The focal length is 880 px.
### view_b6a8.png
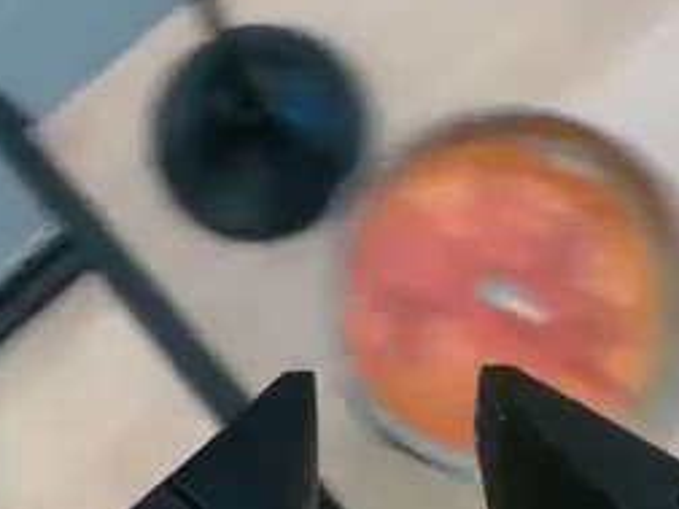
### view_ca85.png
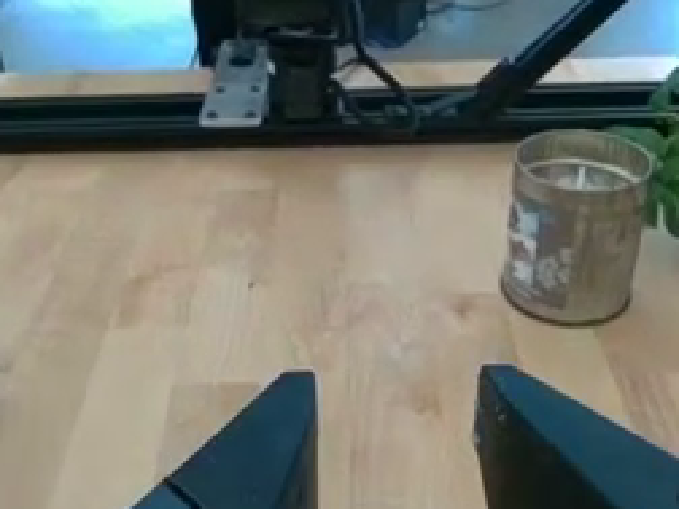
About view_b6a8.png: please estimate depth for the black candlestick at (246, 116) Roughly 25.9 cm from the viewpoint.
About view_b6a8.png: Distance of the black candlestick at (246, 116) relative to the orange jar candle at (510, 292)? I'd say 11.4 cm.
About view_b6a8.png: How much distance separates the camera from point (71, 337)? 40.9 cm from the camera.
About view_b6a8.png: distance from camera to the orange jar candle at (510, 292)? Its depth is about 17.7 cm.
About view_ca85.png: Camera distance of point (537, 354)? 48.7 cm.
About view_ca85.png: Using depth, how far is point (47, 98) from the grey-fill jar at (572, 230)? Straight line: 49.8 cm.
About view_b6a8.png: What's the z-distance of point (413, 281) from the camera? 17.7 cm.
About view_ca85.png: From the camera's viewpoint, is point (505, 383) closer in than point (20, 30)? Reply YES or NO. YES
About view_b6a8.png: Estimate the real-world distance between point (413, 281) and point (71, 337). Around 27.4 cm.
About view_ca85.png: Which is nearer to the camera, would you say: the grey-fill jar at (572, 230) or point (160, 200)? Going with the grey-fill jar at (572, 230).
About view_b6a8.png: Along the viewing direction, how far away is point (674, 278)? Its depth is about 17.3 cm.
